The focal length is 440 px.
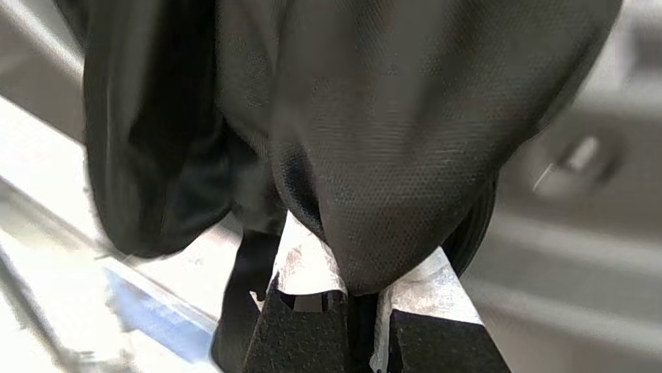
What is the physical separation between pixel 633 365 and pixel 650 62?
0.316ft

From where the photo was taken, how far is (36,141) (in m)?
0.218

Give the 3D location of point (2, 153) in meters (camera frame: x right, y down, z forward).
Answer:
(-0.189, -0.019, 0.245)

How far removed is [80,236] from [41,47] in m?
0.135

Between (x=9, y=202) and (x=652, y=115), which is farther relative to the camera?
(x=9, y=202)

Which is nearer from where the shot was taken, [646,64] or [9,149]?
[646,64]

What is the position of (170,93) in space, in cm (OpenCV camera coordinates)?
(-4.8, -2.8, 13.0)

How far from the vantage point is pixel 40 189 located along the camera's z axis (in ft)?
0.827

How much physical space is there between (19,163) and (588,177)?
278 mm

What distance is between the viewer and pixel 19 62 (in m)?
0.183

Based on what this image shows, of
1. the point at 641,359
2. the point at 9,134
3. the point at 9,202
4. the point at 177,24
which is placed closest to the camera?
the point at 177,24

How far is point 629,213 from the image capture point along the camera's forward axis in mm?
140

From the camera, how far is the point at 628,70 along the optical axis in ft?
0.408

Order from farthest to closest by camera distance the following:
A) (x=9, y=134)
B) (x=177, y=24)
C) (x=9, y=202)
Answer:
(x=9, y=202), (x=9, y=134), (x=177, y=24)

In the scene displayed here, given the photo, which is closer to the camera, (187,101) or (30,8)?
(187,101)

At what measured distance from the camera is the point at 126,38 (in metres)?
0.122

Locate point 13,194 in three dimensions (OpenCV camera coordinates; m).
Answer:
(-0.208, 0.005, 0.279)

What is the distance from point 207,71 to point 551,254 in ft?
0.426

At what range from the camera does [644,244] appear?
0.469ft

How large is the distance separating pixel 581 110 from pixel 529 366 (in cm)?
9.2

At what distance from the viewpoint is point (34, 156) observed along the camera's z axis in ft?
0.750

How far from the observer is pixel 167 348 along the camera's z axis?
1.049 feet

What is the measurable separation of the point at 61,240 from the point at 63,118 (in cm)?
13.0
